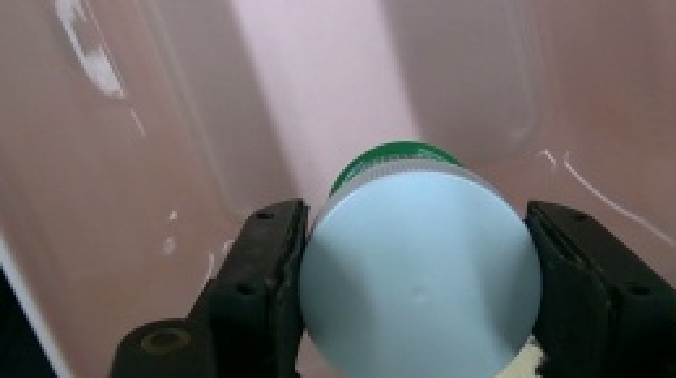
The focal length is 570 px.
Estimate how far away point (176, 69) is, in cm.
22.9
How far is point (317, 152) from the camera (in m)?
0.239
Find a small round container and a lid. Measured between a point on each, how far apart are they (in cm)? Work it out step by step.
Small round container: pixel (421, 277), depth ≈ 7.6 cm
Lid: pixel (176, 48), depth ≈ 22.7 cm
Difference across the image ≈ 11.1 cm
Depth difference = 22.7 - 7.6 = 15.1 cm
Total distance = √(difference across the image² + depth difference²) = √(11.1² + 15.1²) = 18.7 cm
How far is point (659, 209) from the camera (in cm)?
14.2
